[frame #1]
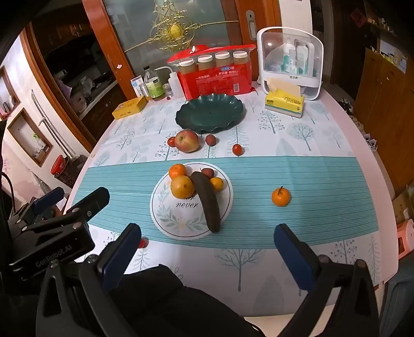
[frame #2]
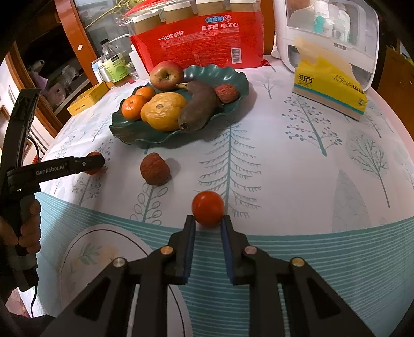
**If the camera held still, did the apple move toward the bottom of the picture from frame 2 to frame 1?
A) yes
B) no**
A

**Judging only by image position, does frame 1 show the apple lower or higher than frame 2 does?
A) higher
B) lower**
B

